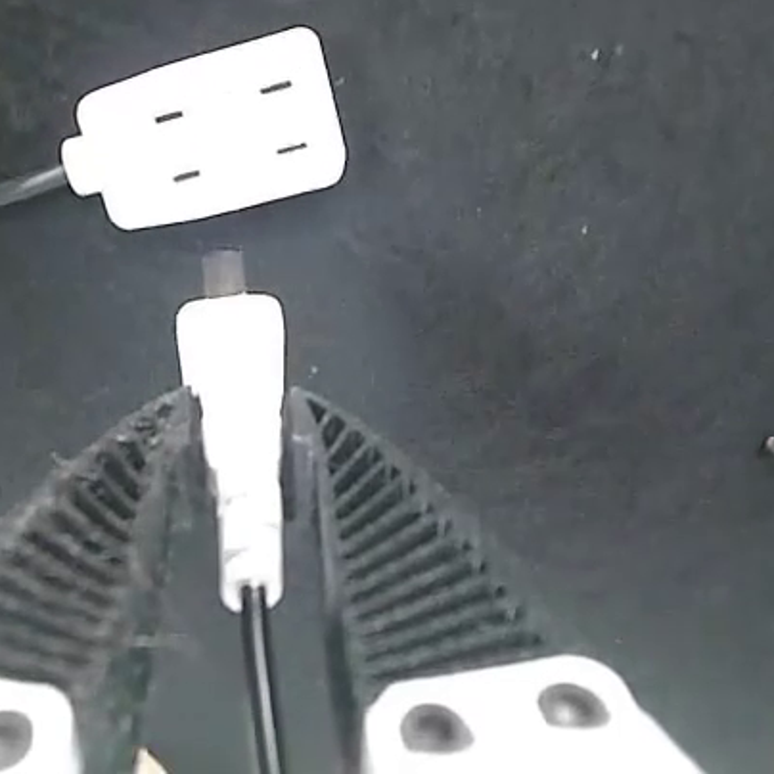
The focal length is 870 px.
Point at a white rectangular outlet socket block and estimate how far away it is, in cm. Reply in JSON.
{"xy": [227, 131], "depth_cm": 17.3}
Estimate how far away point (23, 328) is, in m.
0.202
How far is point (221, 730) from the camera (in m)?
0.243
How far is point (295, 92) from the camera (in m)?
0.172
